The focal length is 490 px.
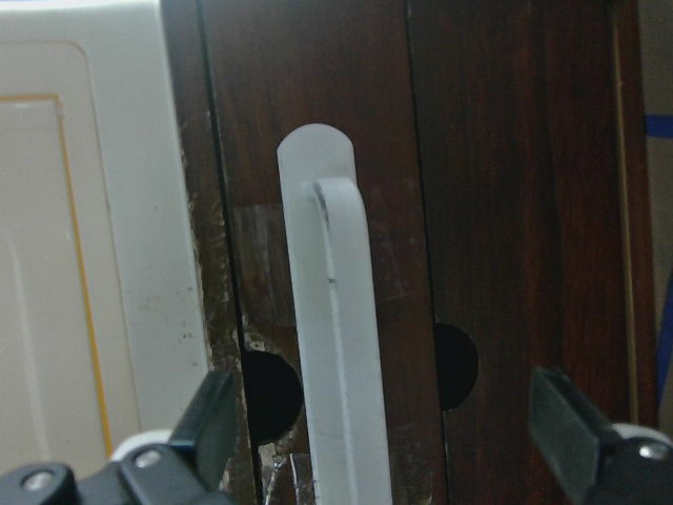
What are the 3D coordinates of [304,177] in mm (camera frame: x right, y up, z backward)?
(-15, 27, -183)

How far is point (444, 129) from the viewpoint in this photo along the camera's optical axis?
20.4cm

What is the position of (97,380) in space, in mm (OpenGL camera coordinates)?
(-92, -48, -183)

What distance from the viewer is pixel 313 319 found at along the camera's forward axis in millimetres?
186

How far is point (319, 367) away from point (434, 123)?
0.109 meters

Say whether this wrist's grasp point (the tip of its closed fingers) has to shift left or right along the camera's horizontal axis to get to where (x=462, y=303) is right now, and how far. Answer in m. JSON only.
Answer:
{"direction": "right", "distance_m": 0.039}

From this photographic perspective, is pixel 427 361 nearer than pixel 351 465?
No

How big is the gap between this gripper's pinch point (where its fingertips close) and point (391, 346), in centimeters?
4.4

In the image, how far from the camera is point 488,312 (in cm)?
21.4

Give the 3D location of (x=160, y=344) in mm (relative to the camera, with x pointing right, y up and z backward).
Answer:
(-70, -35, -186)

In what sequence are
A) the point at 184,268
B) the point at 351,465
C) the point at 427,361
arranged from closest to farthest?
1. the point at 351,465
2. the point at 184,268
3. the point at 427,361

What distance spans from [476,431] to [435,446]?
2.0 cm

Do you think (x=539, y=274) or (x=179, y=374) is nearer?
(x=179, y=374)

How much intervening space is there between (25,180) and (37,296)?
0.136 feet

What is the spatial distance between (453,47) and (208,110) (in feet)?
0.337

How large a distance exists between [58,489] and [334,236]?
3.84 inches

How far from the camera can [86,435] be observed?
0.183 meters

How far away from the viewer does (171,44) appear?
0.579 feet

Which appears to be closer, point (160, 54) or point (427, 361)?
point (160, 54)

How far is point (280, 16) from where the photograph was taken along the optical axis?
18.4 centimetres

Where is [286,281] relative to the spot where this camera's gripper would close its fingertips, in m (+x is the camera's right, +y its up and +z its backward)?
(-0.034, 0.027, -0.030)

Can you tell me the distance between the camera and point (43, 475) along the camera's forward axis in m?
0.091

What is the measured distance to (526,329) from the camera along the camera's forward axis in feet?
0.718

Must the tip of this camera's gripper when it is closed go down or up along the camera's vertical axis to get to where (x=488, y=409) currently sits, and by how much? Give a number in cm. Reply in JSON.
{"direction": "down", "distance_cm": 3.1}

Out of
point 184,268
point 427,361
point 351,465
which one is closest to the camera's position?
point 351,465

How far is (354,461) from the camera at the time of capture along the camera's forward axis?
0.542ft

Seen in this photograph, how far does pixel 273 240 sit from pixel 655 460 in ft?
0.445
